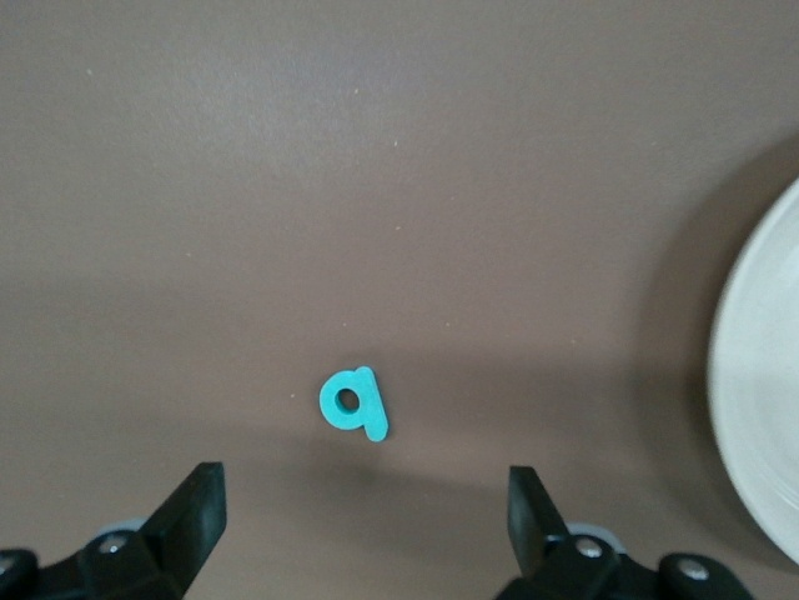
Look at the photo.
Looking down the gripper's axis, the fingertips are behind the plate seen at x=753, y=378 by 1.1 in.
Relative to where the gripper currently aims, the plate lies 5.9 in to the right and 1.0 in up.
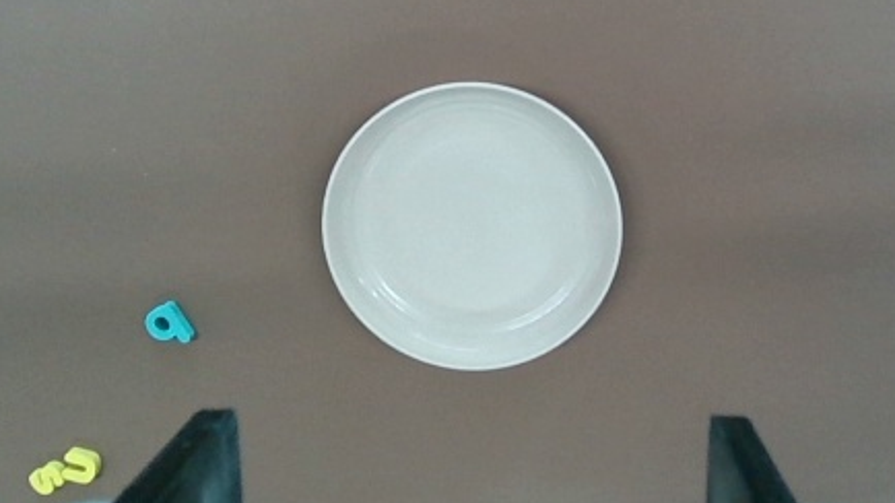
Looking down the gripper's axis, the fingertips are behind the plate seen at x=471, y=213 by 15.0 in.
